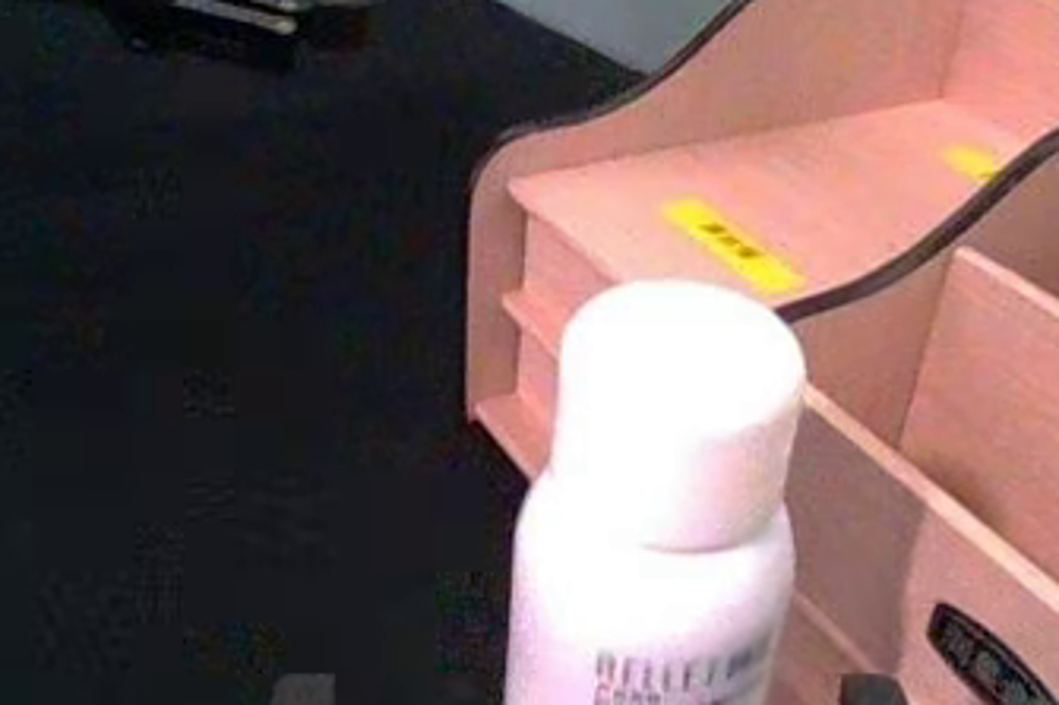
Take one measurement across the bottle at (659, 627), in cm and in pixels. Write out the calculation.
True size ≈ 4.1 cm
Opposite edges: (511, 618), (779, 636)
Size in pixels = √((779 − 511)² + (636 − 618)²) = 269 px
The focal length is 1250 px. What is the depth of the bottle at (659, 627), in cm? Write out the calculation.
Distance from the camera = focal length × true size ÷ size in pixels = 1250 × 4.1 ÷ 269 = 19.1 cm
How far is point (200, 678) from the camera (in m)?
0.30
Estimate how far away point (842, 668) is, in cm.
27.5
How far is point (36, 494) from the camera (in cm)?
35.6
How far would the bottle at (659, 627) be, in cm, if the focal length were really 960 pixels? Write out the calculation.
Distance from the camera = focal length × true size ÷ size in pixels = 960 × 4.1 ÷ 269 = 14.6 cm
